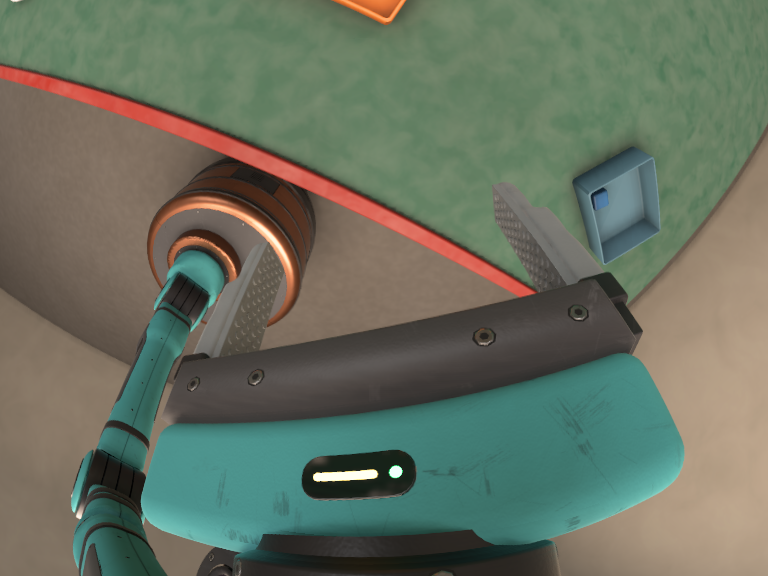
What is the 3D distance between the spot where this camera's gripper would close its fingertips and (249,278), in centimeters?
6.5

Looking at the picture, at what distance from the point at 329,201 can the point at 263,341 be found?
103.4cm

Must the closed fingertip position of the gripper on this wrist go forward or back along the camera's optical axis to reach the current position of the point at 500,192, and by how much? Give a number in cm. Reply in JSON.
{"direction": "back", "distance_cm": 2.2}

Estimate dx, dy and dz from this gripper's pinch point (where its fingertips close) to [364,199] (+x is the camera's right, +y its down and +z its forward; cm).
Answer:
(-2.9, -11.1, 33.8)

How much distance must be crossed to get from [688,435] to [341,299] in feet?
7.166

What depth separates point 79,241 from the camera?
1291mm

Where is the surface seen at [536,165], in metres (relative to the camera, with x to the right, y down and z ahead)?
(0.253, -0.203, 0.460)

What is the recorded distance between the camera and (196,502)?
44mm

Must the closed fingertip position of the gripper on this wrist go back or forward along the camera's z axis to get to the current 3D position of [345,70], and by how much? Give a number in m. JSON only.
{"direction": "forward", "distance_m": 0.216}

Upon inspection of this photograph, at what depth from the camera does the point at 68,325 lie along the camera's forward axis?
176.8 centimetres

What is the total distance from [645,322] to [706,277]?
0.545 m

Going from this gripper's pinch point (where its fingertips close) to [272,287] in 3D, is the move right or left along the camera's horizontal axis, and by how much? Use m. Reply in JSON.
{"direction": "left", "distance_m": 0.052}

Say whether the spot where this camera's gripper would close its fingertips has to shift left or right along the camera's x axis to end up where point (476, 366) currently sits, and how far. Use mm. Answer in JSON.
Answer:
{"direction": "right", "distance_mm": 18}

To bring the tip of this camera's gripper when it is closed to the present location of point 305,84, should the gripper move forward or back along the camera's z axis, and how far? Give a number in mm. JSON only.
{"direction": "forward", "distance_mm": 225}

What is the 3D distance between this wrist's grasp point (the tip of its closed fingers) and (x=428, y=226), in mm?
402

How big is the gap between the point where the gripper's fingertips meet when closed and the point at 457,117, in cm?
36.2

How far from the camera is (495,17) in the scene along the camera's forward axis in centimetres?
31.0

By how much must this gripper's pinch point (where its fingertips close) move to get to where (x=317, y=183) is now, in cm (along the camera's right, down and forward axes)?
(-10.1, -13.3, 31.6)

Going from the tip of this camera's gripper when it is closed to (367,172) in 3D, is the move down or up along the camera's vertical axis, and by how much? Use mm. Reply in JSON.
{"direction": "up", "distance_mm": 150}

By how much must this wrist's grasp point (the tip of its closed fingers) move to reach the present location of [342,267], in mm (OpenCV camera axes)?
(-197, -70, 1364)
